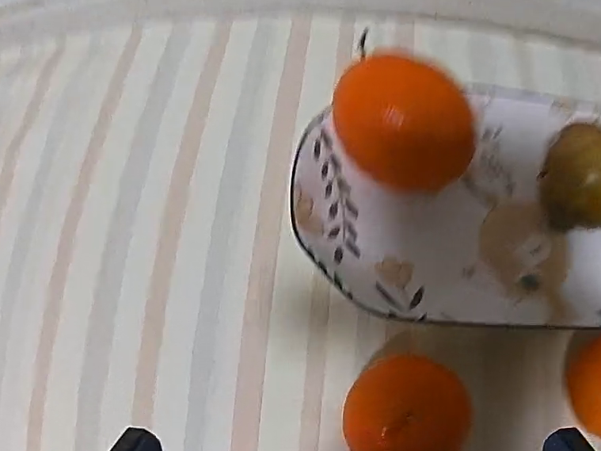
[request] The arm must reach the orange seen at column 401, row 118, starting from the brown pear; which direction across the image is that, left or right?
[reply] left
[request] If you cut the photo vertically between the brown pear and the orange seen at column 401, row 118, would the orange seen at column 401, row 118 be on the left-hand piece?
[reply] yes
